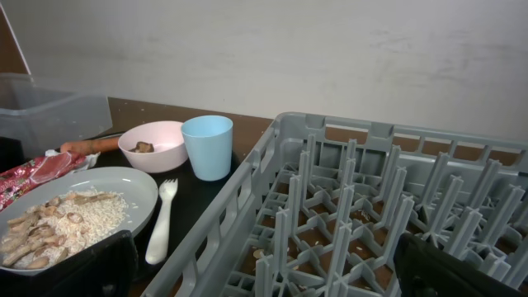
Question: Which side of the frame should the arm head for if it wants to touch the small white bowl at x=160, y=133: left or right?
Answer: Left.

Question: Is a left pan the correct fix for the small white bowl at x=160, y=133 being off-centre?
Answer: Yes.

